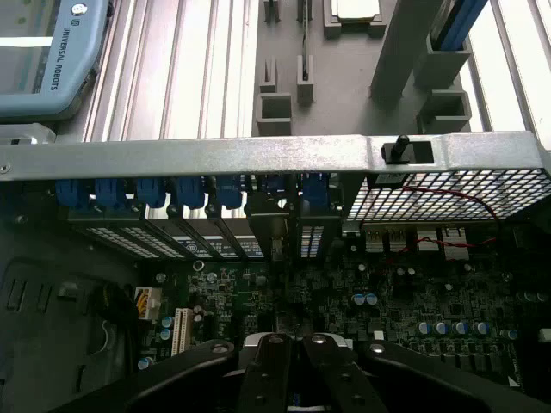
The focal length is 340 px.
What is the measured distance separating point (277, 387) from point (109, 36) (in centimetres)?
40.2

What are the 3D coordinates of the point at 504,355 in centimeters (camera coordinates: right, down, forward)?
(16.4, 10.3, 23.8)

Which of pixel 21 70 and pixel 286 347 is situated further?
pixel 21 70

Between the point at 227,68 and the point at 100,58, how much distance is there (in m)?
0.13

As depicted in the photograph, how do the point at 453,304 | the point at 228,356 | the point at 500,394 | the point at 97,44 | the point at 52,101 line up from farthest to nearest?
the point at 97,44, the point at 52,101, the point at 453,304, the point at 228,356, the point at 500,394

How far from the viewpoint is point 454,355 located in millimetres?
240

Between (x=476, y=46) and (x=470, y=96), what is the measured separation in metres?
0.06

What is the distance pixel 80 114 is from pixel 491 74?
0.40 metres

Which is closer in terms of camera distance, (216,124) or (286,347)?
(286,347)

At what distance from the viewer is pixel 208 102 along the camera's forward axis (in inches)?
13.11

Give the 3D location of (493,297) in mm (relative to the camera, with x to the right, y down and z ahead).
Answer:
(163, 65, 250)

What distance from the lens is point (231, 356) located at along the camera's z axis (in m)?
0.10

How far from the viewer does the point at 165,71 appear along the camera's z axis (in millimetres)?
346

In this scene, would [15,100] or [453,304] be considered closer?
[453,304]

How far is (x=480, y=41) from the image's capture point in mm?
334

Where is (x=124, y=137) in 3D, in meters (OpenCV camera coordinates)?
(-0.146, -0.071, 0.328)

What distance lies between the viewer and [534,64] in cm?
32.3

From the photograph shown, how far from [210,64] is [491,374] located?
0.36 m

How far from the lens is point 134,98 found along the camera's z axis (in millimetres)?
340

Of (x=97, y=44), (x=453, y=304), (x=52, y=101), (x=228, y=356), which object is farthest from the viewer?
(x=97, y=44)

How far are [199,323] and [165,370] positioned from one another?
174 mm

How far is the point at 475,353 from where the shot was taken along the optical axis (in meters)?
0.24

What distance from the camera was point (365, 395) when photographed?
0.08m
